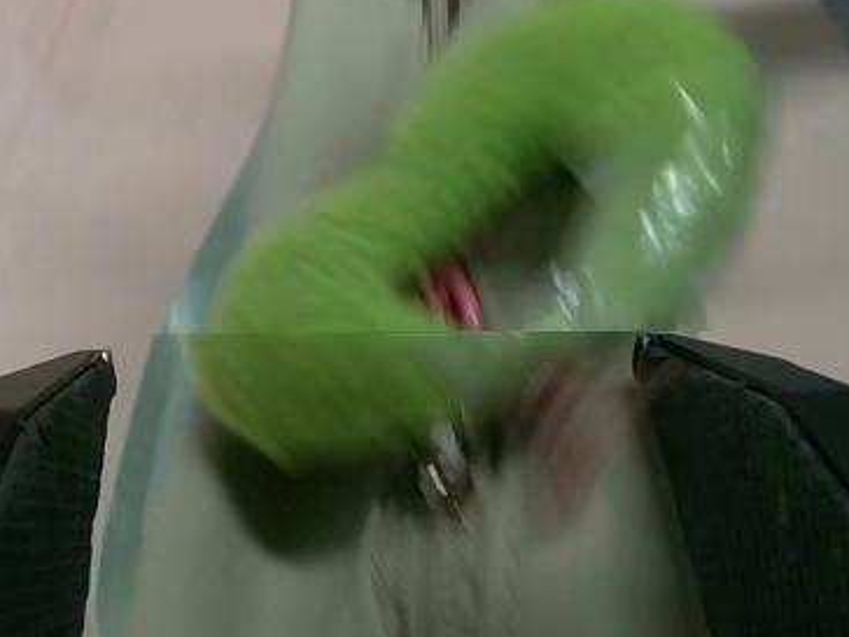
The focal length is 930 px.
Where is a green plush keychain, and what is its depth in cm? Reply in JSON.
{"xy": [619, 89], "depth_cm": 10.6}
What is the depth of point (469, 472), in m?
0.105
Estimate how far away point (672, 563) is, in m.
0.096
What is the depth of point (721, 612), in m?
0.083
